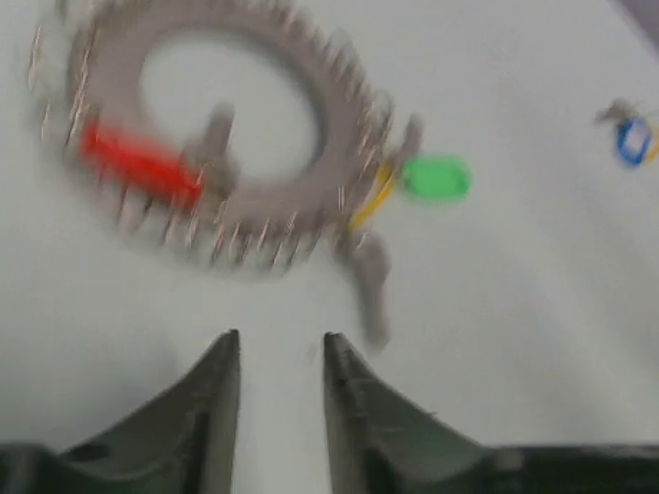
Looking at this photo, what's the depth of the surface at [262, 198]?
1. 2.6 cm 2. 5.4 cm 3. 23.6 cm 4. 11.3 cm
3.
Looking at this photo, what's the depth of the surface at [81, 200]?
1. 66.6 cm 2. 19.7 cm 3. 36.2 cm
2.
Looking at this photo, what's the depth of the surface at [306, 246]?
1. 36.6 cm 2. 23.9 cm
2.
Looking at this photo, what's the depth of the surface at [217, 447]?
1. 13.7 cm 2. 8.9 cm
2.
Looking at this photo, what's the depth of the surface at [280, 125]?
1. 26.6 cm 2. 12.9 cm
1.
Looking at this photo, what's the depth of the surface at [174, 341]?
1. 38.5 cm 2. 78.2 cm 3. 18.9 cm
3.
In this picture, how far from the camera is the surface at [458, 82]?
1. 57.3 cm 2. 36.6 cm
2.
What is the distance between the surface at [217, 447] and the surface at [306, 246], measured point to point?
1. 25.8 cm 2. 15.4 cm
2.
